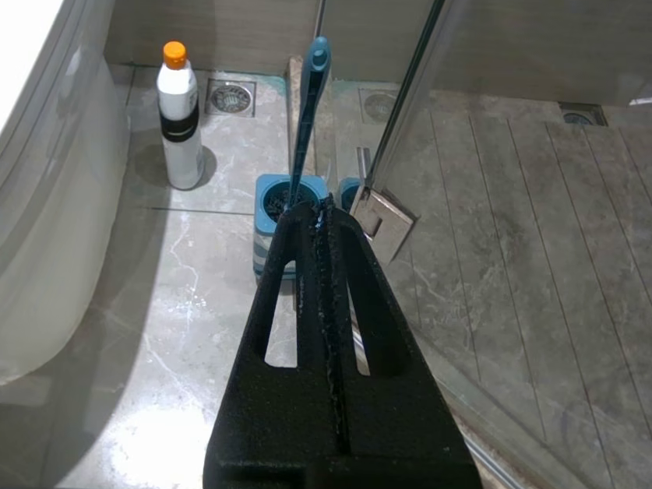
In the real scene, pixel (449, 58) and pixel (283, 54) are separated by 72.0 cm, point to point.
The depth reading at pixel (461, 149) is 42.8 cm.
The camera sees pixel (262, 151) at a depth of 96.8 cm.
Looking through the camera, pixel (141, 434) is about 66.6 cm away.
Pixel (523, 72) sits 36.1 cm from the camera.
